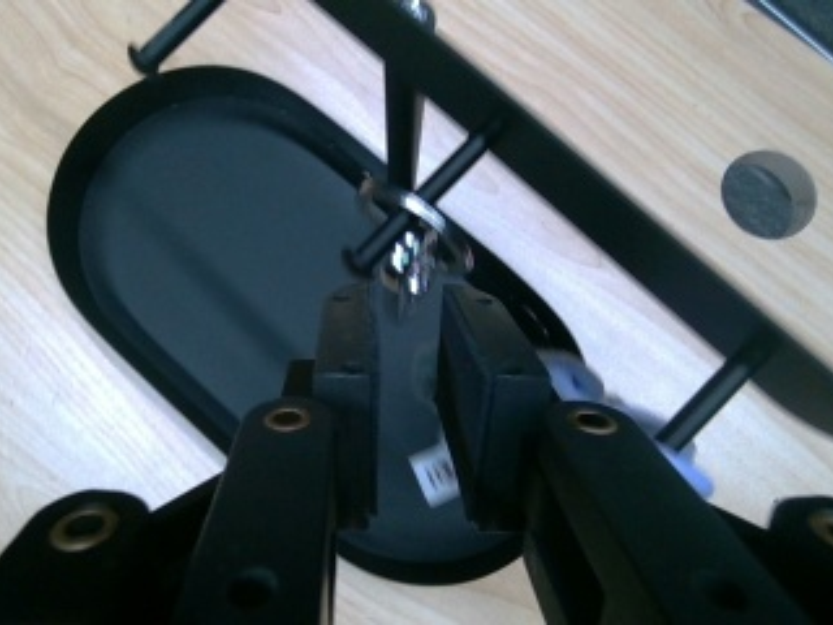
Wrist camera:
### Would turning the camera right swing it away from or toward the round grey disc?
toward

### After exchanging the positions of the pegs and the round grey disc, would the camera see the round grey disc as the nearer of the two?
yes

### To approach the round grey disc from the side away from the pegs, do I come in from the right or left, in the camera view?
right

